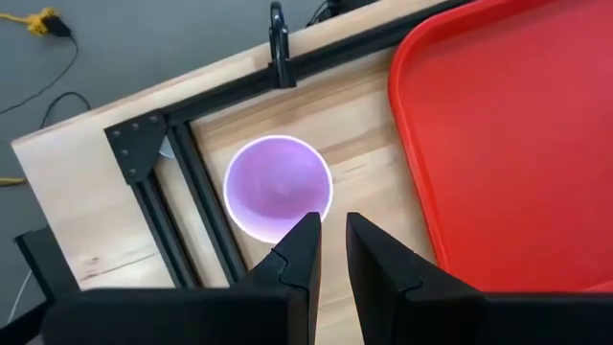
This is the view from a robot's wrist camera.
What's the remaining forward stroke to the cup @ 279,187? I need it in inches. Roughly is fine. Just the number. 8
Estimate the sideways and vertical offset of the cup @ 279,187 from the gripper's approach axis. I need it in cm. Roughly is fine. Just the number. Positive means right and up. (-4, -7)
